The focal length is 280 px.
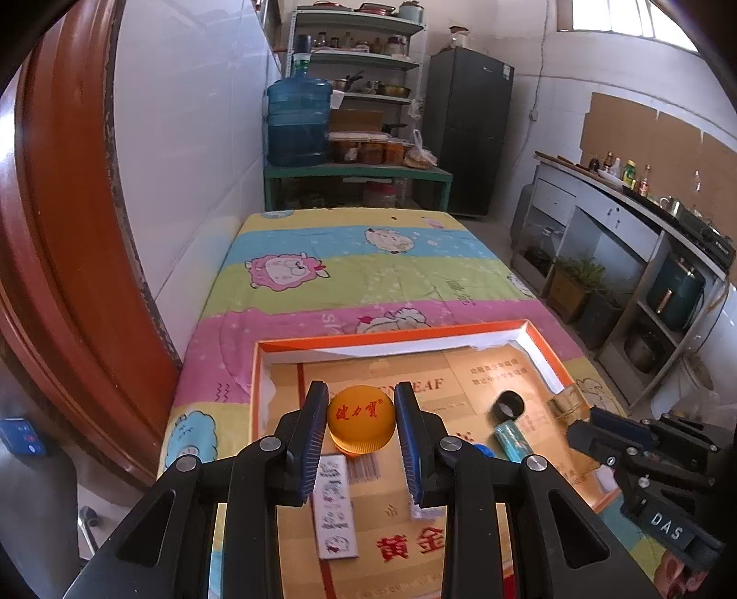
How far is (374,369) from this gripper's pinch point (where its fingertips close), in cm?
14.0

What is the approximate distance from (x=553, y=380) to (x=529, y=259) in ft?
5.025

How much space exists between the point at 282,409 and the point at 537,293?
1.604 m

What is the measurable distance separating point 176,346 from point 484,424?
310 millimetres

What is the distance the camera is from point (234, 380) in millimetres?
245

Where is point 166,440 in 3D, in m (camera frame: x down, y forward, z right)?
(0.109, 0.187, -0.173)

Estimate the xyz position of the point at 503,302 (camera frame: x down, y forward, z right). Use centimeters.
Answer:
(-1.9, 38.3, 20.5)

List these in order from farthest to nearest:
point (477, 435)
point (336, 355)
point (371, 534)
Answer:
point (336, 355), point (477, 435), point (371, 534)

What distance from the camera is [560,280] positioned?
120.6 centimetres

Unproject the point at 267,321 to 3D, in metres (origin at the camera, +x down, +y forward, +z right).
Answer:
(0.007, 0.311, -0.109)

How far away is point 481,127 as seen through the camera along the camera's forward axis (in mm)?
1737

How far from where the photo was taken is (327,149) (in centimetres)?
104.4

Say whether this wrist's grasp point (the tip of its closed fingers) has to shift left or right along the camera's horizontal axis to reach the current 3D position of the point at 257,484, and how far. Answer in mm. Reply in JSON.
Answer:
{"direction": "left", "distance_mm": 27}

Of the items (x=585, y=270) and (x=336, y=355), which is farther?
(x=585, y=270)

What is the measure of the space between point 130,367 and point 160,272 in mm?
100

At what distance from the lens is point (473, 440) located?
0.693 feet

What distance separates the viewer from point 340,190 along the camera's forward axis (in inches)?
69.97

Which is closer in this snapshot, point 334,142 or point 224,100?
point 224,100

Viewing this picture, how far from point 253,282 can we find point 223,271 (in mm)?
70

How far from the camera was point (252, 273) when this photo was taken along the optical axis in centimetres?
39.0

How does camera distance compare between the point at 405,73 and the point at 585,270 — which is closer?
the point at 585,270

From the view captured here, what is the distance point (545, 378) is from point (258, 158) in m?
0.984

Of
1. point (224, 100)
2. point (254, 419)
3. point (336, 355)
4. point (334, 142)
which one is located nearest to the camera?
point (254, 419)

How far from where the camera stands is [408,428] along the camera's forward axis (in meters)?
0.089

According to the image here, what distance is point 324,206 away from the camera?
1.787 metres

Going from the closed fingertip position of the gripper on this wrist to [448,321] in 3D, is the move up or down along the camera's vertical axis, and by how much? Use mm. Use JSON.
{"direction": "up", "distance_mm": 28}

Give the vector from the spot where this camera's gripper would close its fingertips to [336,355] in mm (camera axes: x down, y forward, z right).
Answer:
(3, 138, -26)
